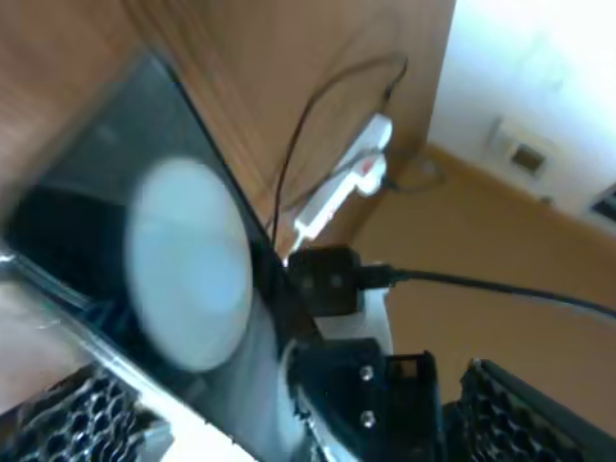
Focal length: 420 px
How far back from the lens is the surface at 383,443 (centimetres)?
Maybe 19.3cm.

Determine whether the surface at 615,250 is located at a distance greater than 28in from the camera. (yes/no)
yes

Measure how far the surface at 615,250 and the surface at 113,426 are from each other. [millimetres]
It's about 1096mm.

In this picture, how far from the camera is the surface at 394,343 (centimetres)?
It's 93.6cm away.

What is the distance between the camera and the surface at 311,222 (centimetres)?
It's 58.9cm away.

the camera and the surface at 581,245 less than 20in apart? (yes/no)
no

